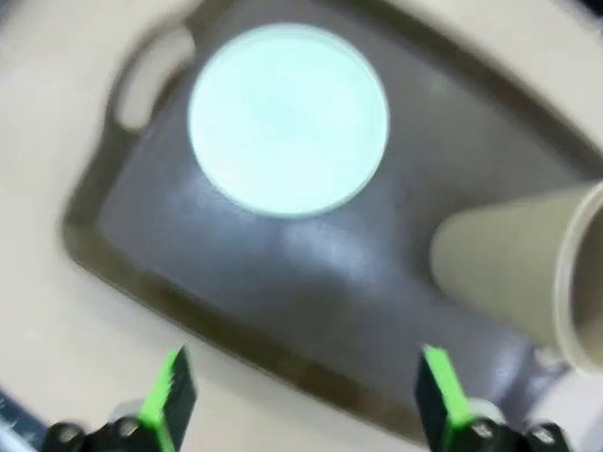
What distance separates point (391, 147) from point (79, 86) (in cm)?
24.3

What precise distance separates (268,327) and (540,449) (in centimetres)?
22.3

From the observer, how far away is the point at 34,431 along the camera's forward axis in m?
0.396

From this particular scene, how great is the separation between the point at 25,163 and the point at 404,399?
0.350m

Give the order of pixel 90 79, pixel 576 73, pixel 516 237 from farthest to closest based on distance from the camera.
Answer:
pixel 576 73 > pixel 90 79 > pixel 516 237

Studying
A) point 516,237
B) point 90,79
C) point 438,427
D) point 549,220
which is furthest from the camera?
point 90,79

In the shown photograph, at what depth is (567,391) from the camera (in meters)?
0.305

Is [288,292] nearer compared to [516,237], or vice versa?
[516,237]

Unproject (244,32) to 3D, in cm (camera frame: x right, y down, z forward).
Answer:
(-4.2, -14.5, 28.2)

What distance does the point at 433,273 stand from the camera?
0.934 feet

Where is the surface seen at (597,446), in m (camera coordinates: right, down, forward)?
(1.227, 0.889, 1.189)

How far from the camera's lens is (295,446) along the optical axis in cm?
29.0

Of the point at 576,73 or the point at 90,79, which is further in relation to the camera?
the point at 576,73

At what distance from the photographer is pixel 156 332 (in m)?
0.281

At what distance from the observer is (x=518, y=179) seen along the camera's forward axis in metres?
0.296

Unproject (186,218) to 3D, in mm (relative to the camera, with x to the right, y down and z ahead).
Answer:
(-80, -6, 279)

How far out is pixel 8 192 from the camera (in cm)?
27.2

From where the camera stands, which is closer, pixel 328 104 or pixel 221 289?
pixel 328 104

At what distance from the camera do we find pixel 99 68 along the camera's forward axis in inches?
10.89

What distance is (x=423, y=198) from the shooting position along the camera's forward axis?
0.948 feet

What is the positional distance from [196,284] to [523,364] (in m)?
0.270

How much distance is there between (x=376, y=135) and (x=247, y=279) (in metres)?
0.130

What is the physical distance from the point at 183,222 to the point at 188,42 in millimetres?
136
